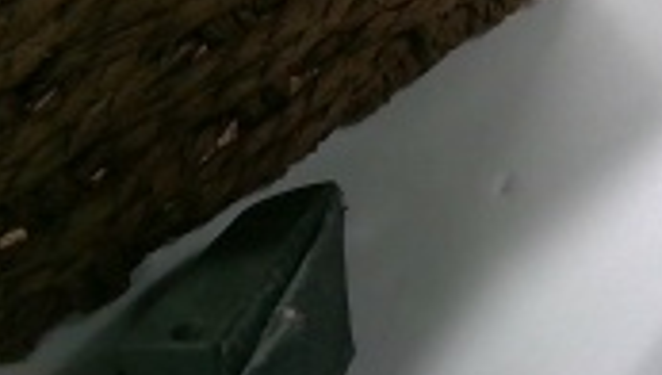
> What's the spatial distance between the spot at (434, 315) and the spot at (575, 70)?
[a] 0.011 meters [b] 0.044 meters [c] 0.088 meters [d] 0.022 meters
[b] 0.044 meters
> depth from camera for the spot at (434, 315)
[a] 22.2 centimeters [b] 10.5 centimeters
[b] 10.5 centimeters
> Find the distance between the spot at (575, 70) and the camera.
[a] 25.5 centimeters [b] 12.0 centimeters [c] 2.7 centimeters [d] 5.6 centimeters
[b] 12.0 centimeters
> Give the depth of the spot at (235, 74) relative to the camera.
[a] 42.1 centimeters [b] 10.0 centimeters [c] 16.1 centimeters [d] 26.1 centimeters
[b] 10.0 centimeters
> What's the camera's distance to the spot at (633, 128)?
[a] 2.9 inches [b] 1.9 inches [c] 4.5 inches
[c] 4.5 inches
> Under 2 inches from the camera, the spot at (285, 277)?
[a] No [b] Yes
[a] No
